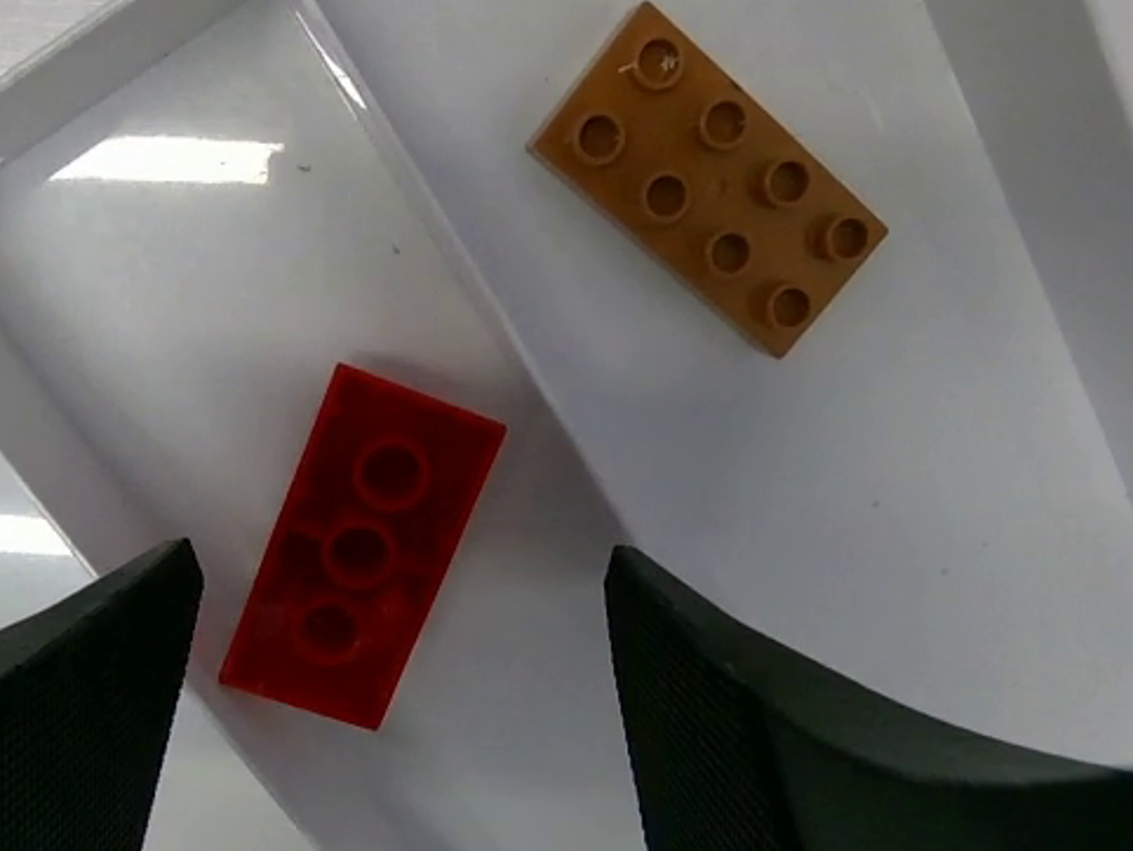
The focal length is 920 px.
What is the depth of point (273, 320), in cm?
17.2
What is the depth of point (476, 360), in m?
0.177
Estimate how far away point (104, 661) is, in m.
0.110
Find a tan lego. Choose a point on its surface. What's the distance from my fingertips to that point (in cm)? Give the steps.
Where the fingertips would meet: pixel (397, 559), depth ~ 14.9 cm
Tan lego: pixel (659, 137), depth ~ 15.9 cm
Ahead = object depth - fingertip depth = 15.9 - 14.9 = 1.0 cm
Right of the fingertips ~ 4.5 cm
Down from the fingertips ~ -7.2 cm
Straight-line distance = sqrt(ahead**2 + right**2 + down**2) = sqrt(1.0**2 + 4.5**2 + (-7.2)**2) = 8.5 cm
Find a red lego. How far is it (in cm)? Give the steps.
Pixel: (393, 468)
Edges: (302, 706), (422, 396)
Span in pixels = sqrt((422 - 302)**2 + (706 - 396)**2) = 332 px
Actual span ~ 6.2 cm
Distance from the camera = focal length * actual span / span in pixels = 920 * 6.2 / 332 = 17.2 cm
